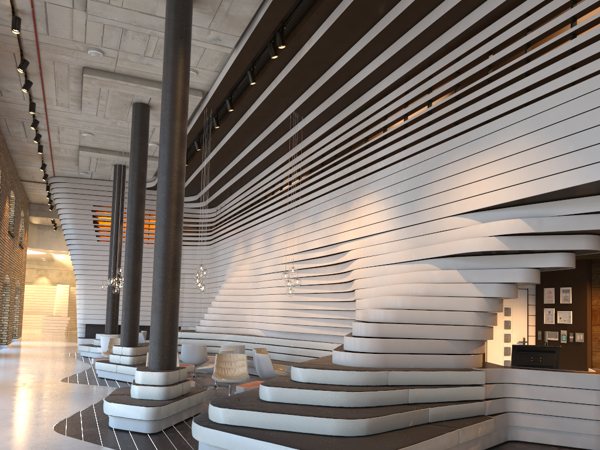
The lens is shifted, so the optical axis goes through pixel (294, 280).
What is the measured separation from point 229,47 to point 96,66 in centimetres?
294

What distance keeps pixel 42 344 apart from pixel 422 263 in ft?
58.2

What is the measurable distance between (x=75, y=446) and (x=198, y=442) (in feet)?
4.52

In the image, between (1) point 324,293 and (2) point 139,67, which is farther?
(1) point 324,293

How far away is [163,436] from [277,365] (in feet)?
16.4

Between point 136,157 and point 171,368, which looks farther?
point 136,157

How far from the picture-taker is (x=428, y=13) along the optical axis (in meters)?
6.91

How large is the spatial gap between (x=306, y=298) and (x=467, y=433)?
6.36m

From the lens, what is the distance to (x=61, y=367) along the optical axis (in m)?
12.8

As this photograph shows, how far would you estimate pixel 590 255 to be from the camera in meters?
7.77

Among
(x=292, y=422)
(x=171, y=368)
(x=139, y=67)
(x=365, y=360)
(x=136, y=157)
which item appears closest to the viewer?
(x=292, y=422)

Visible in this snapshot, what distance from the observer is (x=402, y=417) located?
209 inches

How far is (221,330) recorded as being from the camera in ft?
47.3

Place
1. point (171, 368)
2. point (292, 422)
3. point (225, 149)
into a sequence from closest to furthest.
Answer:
1. point (292, 422)
2. point (171, 368)
3. point (225, 149)

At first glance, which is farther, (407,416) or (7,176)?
(7,176)

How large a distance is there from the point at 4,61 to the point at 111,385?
21.4 ft

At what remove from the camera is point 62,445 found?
565cm

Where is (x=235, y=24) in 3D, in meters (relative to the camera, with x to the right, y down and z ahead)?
(-0.91, -4.01, 8.09)

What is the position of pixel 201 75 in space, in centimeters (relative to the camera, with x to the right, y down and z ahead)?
(-182, -405, 1019)

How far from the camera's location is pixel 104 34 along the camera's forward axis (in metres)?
8.76

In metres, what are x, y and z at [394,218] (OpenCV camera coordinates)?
(1.58, -0.99, 8.13)

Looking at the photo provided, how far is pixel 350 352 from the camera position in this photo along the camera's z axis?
633 centimetres

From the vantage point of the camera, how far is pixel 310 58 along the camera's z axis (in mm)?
8617
